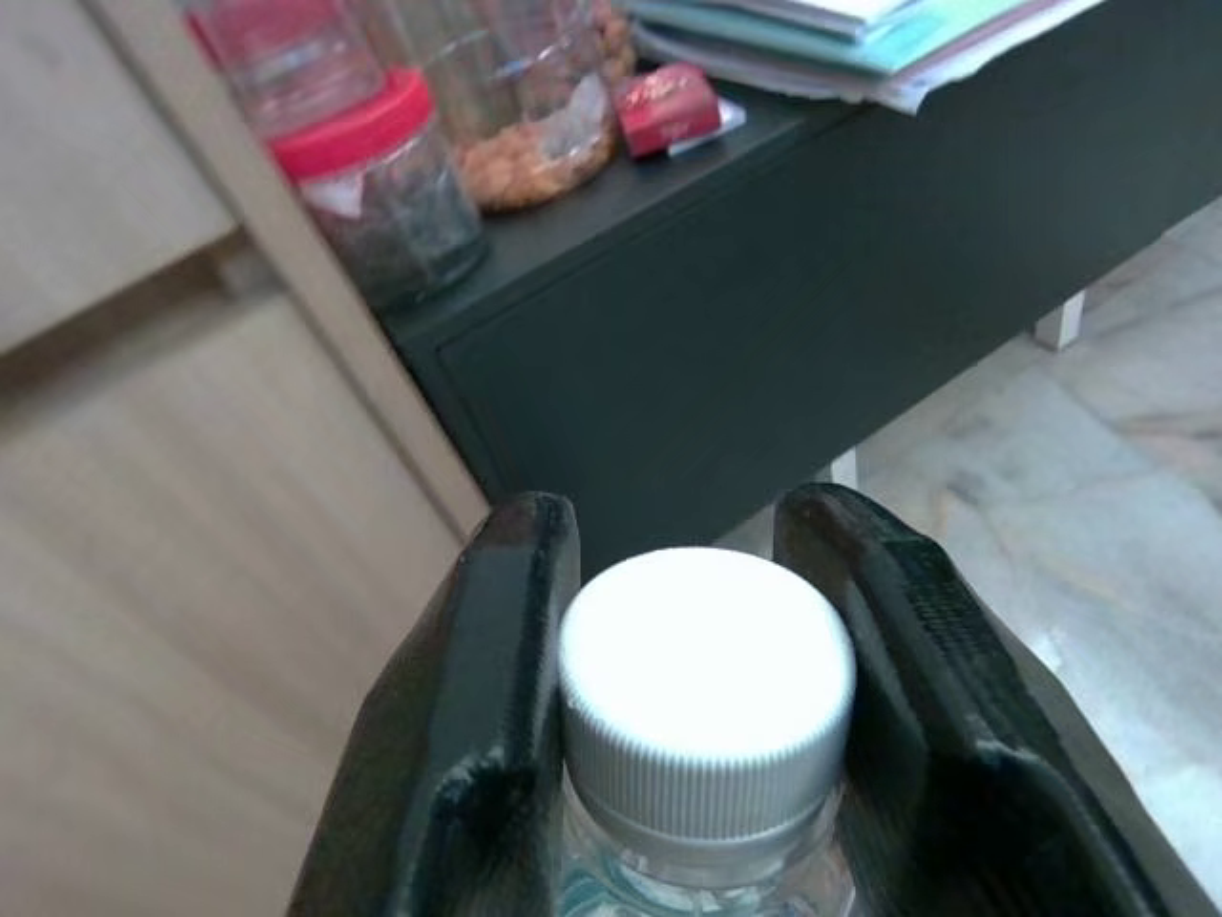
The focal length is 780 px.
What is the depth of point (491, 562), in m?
0.07
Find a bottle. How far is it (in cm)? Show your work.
Position in the image: (707, 660)
Edge pixels: (564, 732), (846, 732)
Span in the image = 846 − 564 = 282 px
Physical span ≈ 2.5 cm
Distance = focal length × physical span ÷ span in the image = 780 × 2.5 ÷ 282 = 6.9 cm
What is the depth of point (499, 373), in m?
0.49
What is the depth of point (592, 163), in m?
0.53
